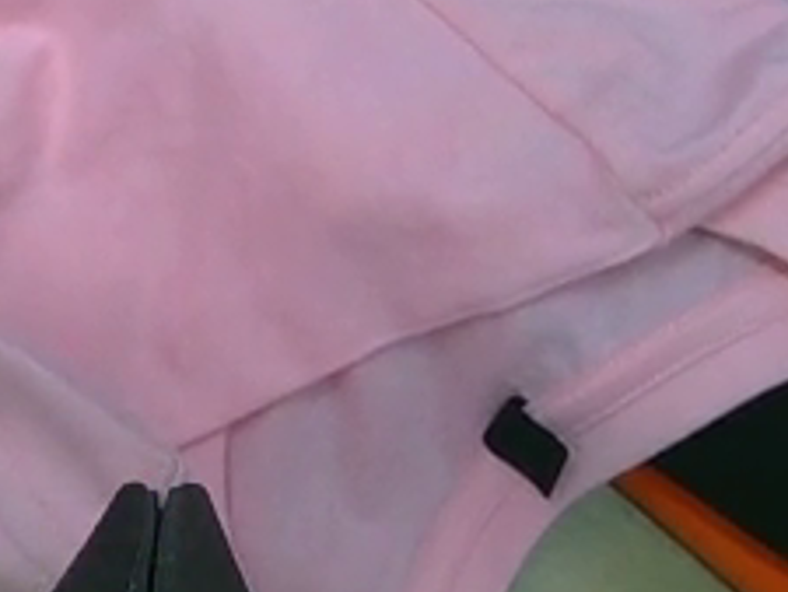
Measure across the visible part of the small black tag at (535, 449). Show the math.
Physical size ≈ 1.9 cm
Edge pixels: (494, 416), (562, 471)
Apparent size = √((562 - 494)² + (471 - 416)²) = 87 px
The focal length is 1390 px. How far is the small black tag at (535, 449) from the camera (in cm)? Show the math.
Depth = focal length · physical size / apparent size = 1390 · 1.9 / 87 = 30.4 cm
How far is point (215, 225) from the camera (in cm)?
32.0
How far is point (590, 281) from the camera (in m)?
0.28
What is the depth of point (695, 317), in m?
0.28
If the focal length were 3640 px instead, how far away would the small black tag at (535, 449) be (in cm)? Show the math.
Depth = focal length · physical size / apparent size = 3640 · 1.9 / 87 = 79.5 cm
